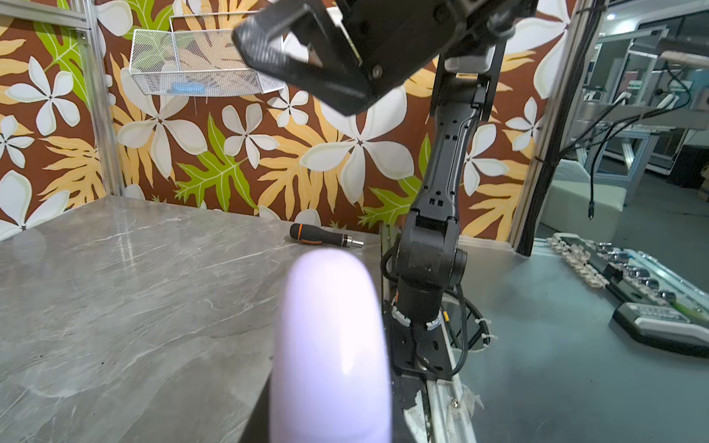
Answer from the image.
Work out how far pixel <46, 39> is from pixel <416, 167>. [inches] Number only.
32.6
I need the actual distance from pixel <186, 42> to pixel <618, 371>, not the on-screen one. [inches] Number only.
36.3
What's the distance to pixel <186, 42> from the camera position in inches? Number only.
24.6
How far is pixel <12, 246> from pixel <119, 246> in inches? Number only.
7.2
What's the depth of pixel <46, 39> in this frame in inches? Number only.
21.7
